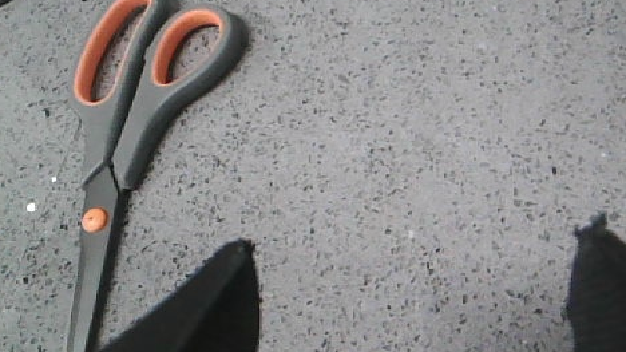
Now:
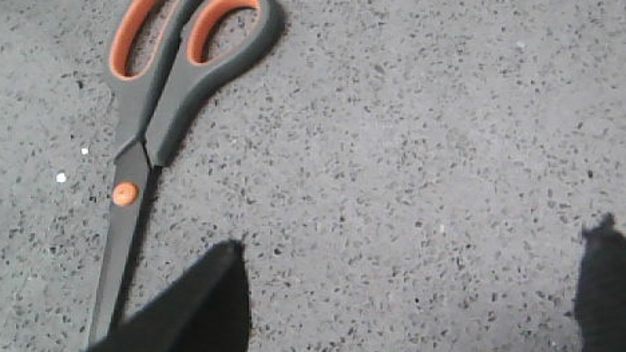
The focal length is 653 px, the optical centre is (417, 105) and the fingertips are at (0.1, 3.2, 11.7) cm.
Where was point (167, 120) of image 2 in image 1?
[133, 143]
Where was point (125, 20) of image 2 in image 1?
[88, 46]
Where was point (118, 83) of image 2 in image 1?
[84, 109]
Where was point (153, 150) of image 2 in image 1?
[121, 174]
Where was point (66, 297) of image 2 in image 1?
[40, 327]
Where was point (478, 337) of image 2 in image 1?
[450, 340]
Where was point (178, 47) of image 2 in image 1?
[142, 69]
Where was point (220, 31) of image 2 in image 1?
[184, 51]
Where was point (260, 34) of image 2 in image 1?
[223, 51]
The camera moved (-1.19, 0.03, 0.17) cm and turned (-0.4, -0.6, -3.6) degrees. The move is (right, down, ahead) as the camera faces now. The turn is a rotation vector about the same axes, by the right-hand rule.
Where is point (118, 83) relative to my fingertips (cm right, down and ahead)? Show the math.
Same point in image 1: (84, 109)
Lens distortion: small
With the camera's turn undone = (84, 109) rotated by (0.4, 0.6, 3.6) degrees = (93, 84)
Shift in x = 93 − 118 = -25 px
Pixels from centre = 93 − 417 = -324 px
Depth = (focal length × move right − pixels from centre × move ahead) ÷ shift = (653 × (-1.19) − (-324) × 0.17) ÷ (-25) = (-777.07 − (-55.08)) ÷ (-25) = -721.99 ÷ (-25) = 28.9 cm
Right of the camera = (x − centre x) × depth ÷ focal length = (118 − 417) × 28.9 ÷ 653 = -13.2 cm
Down from the camera = (y − centre y) × depth ÷ focal length = (83 − 105) × 28.9 ÷ 653 = -1.0 cm
From the fingertips = (right, down, depth) − fingertips = (-13.2, -1.0, 28.9) − (0.1, 3.2, 11.7) = (-13.3, -4.2, 17.2) cm
Would closing now pinch that exact spot? no
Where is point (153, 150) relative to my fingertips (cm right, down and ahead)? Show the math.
Same point in image 1: (121, 174)
Lens distortion: small
With the camera's turn undone = (121, 174) rotated by (0.4, 0.6, 3.6) degrees = (126, 151)
Shift in x = 126 − 153 = -27 px
Pixels from centre = 126 − 417 = -291 px
Depth = (focal length × move right − pixels from centre × move ahead) ÷ shift = (653 × (-1.19) − (-291) × 0.17) ÷ (-27) = (-777.07 − (-49.47)) ÷ (-27) = -727.6 ÷ (-27) = 26.9 cm
Right of the camera = (x − centre x) × depth ÷ focal length = (153 − 417) × 26.9 ÷ 653 = -10.9 cm
Down from the camera = (y − centre y) × depth ÷ focal length = (150 − 105) × 26.9 ÷ 653 = 1.9 cm
From the fingertips = (right, down, depth) − fingertips = (-10.9, 1.9, 26.9) − (0.1, 3.2, 11.7) = (-11.0, -1.3, 15.2) cm
Would closing now pinch that exact spot? no
